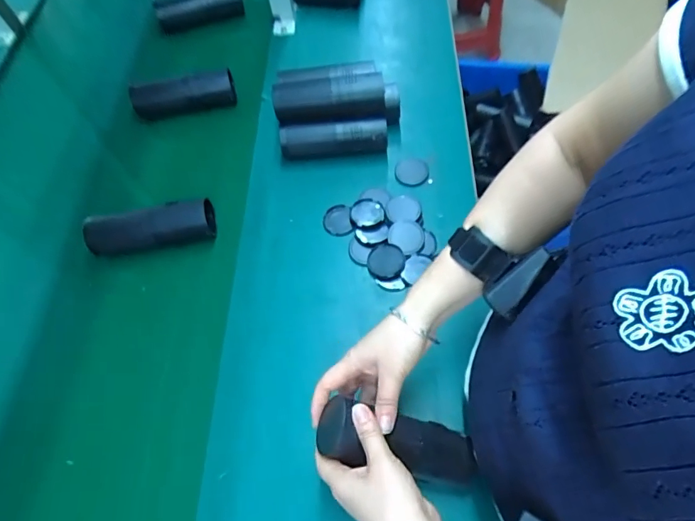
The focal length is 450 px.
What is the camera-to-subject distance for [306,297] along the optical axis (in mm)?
626

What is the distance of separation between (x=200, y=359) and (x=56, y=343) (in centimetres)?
17.7

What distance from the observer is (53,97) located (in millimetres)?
1067

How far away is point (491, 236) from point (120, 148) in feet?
3.62

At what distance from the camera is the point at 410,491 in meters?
0.35

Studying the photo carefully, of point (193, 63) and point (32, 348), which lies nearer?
point (32, 348)

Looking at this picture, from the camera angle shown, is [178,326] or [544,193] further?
[178,326]

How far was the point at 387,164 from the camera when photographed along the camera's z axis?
0.70 meters

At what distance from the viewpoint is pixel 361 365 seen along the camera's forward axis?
433 mm

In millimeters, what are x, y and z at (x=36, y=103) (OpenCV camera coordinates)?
(-687, -349, 1062)

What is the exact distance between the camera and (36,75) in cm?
102.8

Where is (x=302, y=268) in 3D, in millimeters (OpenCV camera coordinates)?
(-62, 12, 636)

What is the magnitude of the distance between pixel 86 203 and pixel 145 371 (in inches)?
31.81

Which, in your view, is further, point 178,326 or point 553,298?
point 178,326

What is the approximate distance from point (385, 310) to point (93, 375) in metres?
0.40

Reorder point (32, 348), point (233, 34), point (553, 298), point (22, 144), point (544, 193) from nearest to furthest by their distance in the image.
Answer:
point (553, 298)
point (544, 193)
point (32, 348)
point (233, 34)
point (22, 144)

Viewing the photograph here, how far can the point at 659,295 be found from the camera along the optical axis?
0.587 feet

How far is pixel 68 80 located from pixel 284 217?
772mm

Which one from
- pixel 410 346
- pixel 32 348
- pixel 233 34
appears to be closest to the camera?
pixel 410 346

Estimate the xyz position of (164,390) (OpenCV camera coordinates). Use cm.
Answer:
(-25.0, 18.0, 64.7)

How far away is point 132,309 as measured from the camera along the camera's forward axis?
0.64 m

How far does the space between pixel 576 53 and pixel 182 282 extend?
1.05 m

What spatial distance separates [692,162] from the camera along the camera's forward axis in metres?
0.18
